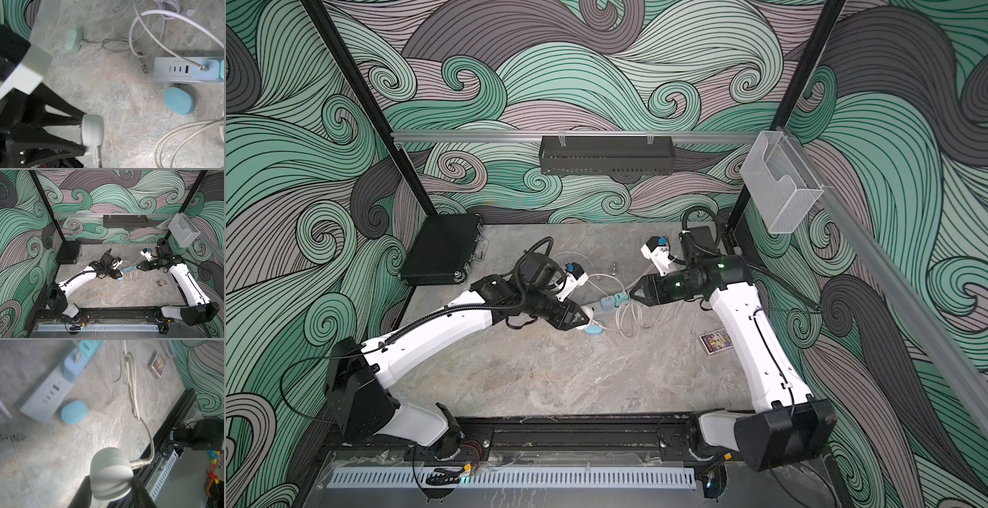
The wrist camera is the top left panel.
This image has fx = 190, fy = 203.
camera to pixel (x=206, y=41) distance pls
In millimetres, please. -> 333mm
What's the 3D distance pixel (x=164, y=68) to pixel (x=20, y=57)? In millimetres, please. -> 241mm
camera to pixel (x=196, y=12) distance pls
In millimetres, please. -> 357mm
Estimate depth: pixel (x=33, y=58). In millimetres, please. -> 183mm
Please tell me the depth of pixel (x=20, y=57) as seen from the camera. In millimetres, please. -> 177mm
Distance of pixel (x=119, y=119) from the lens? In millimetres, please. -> 445mm
